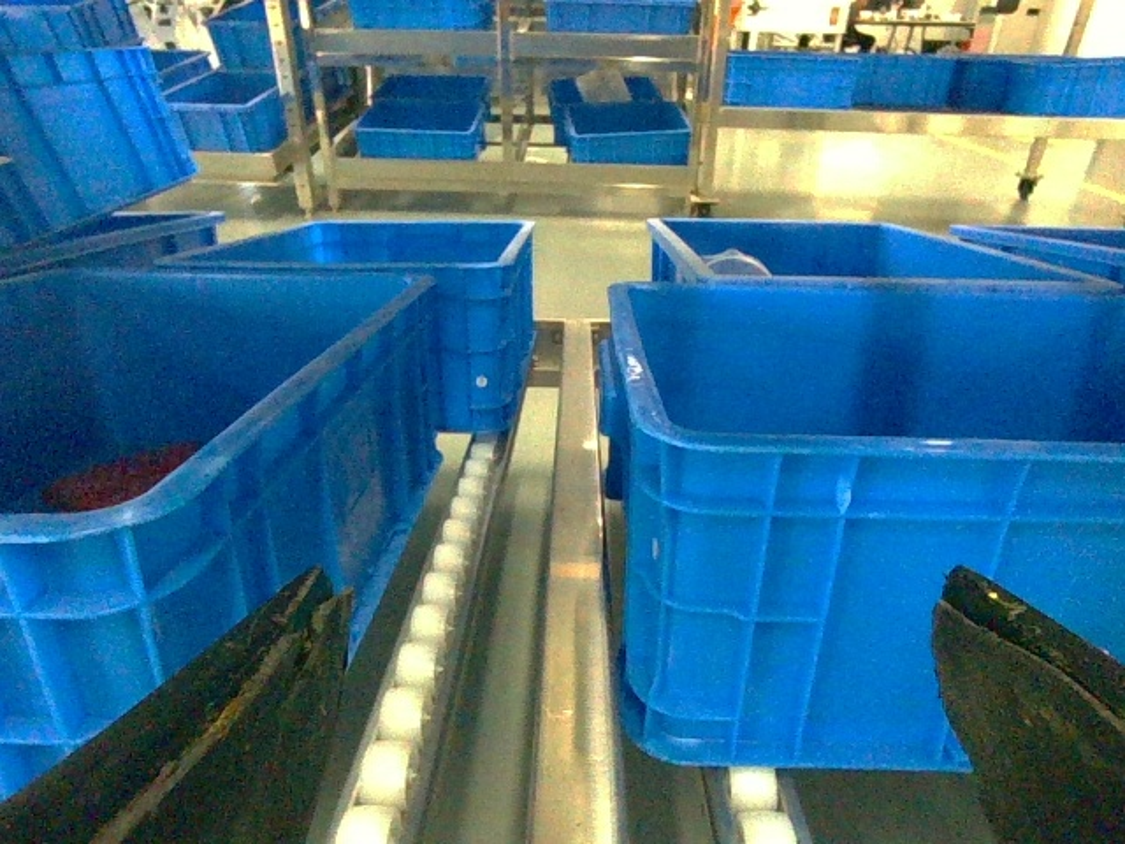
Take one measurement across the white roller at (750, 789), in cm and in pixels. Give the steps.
True span ≈ 2.2 cm
Edges: (730, 789), (777, 789)
Apparent span = 777 - 730 = 47 px
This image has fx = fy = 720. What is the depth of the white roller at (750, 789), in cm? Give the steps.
Distance = focal length · true span / apparent span = 720 · 2.2 / 47 = 33.7 cm
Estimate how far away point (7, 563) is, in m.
0.203
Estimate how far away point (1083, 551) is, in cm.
27.8
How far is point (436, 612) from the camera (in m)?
0.443
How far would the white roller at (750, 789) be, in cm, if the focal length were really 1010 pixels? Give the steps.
Distance = focal length · true span / apparent span = 1010 · 2.2 / 47 = 47.3 cm
